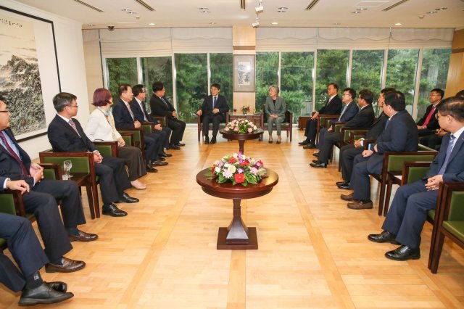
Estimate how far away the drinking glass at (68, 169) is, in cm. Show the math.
Opposite edges: (67, 160), (67, 179)
True span ≈ 21.1 cm
Apparent span = 179 − 160 = 19 px
Focal length ≈ 340 px
Depth = focal length × true span / apparent span = 340 × 21.1 / 19 = 377.6 cm
